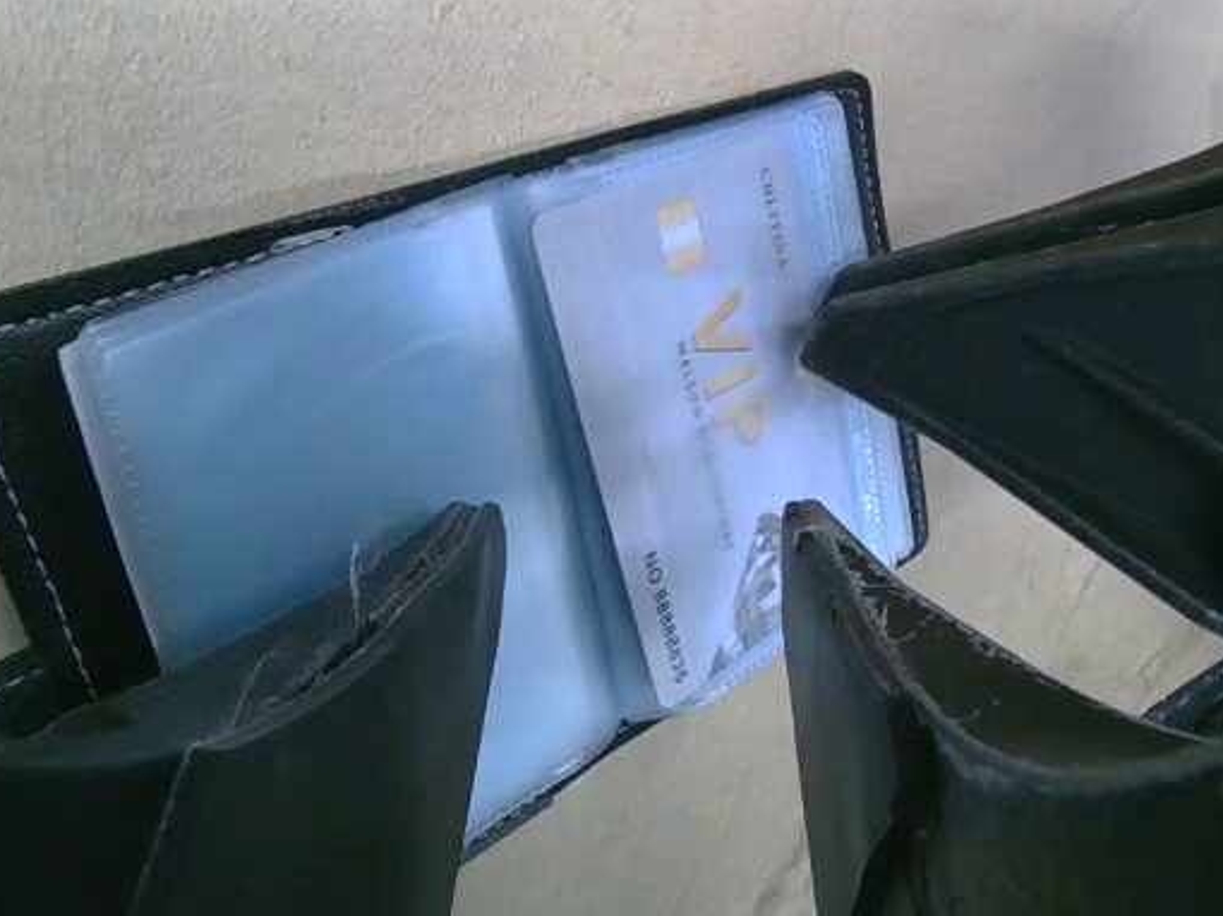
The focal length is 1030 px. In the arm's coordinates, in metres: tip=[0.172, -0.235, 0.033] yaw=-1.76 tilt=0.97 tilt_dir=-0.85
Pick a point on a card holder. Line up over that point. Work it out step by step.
Card holder: pixel (368, 281)
Going straight down, the gripper lands at: (576, 502)
Error right in the image ≈ -0.034 m
Error up in the image ≈ 0.036 m
Image right, in the arm's axes = (cos(yaw), sin(yaw)) = (cos(-1.76), sin(-1.76)) = (-0.188, -0.982)
Image up, in the arm's axes = (-sin(yaw), cos(yaw)) = (0.982, -0.188)
Move = error right × image right + error up × image up = -0.034 × (-0.188, -0.982) + 0.036 × (0.982, -0.188) = (0.042, 0.027) m
Goal = tip + move = (0.172, -0.235) + (0.042, 0.027) = (0.214, -0.208) m
Length of the move = √(0.042² + 0.027²) = 0.050 m
Already lined up (within 0.02 m)? 0.050 ≥ 0.02, so no
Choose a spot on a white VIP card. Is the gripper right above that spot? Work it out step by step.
White VIP card: pixel (687, 274)
Going straight down, the gripper lands at: (576, 502)
Error right in the image ≈ 0.021 m
Error up in the image ≈ 0.035 m
Image right, in the arm's axes = (cos(yaw), sin(yaw)) = (cos(-1.76), sin(-1.76)) = (-0.188, -0.982)
Image up, in the arm's axes = (-sin(yaw), cos(yaw)) = (0.982, -0.188)
Move = error right × image right + error up × image up = 0.021 × (-0.188, -0.982) + 0.035 × (0.982, -0.188) = (0.030, -0.027) m
Goal = tip + move = (0.172, -0.235) + (0.030, -0.027) = (0.202, -0.262) m
Length of the move = √(0.030² + (-0.027)²) = 0.040 m
Lined up (within 0.02 m)? 0.040 ≥ 0.02, so no
